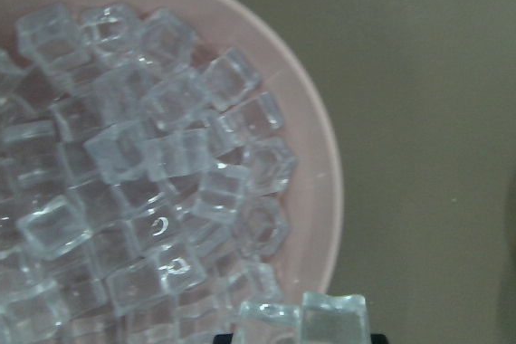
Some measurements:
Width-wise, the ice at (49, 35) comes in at 2.8 centimetres.
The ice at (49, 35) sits 19.0 centimetres from the camera.
